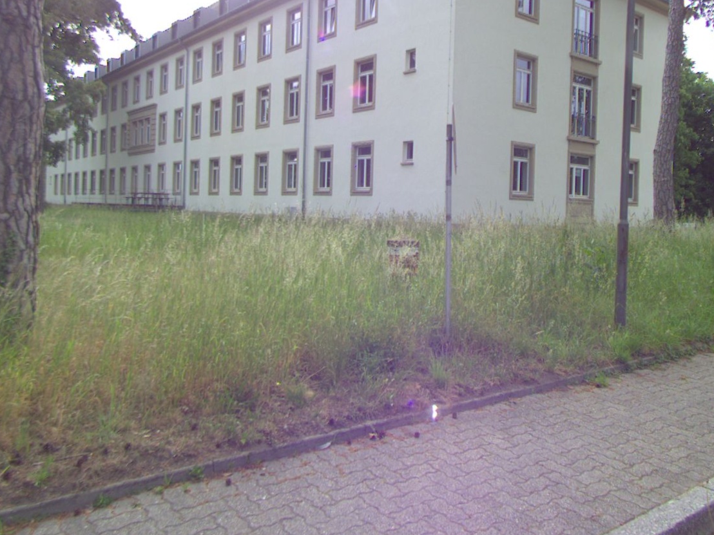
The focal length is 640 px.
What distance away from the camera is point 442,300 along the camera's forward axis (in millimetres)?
5646

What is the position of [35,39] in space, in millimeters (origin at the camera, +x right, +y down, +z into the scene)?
(-2260, -1543, 4411)

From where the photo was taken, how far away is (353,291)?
16.9 feet

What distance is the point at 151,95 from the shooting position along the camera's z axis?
154 ft

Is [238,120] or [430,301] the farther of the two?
[238,120]

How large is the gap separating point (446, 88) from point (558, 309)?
1766cm

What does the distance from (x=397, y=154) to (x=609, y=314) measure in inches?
761

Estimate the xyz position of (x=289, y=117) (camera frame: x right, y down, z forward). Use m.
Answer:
(-3.41, -7.27, 31.74)

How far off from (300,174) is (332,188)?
285cm

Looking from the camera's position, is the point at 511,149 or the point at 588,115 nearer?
the point at 511,149

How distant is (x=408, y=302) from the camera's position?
18.8 ft

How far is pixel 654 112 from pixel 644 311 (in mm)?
28345

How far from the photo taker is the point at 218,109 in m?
38.4

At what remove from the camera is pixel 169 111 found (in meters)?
44.3

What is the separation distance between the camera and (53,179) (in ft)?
236

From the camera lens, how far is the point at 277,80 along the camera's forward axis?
3256 centimetres

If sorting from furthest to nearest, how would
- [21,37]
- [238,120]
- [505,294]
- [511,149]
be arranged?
[238,120] > [511,149] > [505,294] > [21,37]

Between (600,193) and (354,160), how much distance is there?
37.4 feet

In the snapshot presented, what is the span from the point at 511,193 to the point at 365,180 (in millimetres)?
6186

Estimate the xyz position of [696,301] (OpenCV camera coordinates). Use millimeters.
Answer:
(4167, 399, 7855)

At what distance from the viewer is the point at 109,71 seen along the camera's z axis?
173 feet

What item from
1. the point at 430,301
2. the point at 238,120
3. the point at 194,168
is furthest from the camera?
the point at 194,168

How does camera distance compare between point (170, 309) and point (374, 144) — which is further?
point (374, 144)
